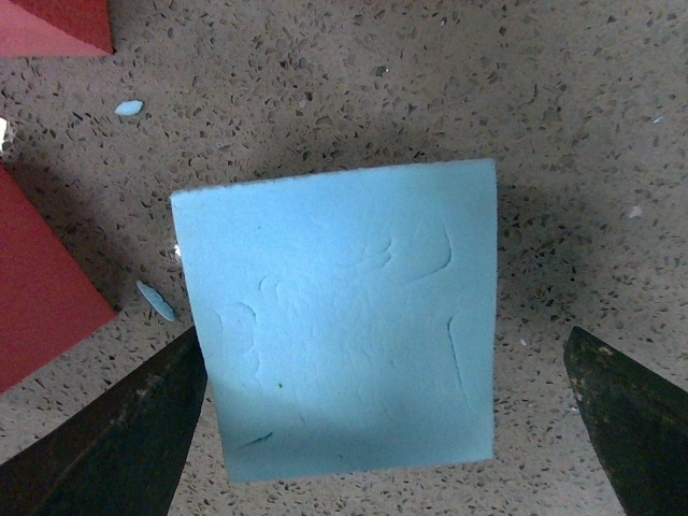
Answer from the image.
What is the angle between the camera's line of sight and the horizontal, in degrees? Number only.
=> 80
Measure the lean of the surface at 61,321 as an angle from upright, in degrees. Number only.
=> 2
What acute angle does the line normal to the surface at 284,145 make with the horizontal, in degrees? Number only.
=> 90
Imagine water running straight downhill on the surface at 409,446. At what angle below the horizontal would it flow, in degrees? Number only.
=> 1
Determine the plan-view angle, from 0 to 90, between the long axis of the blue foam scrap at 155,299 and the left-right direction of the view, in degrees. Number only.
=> 50
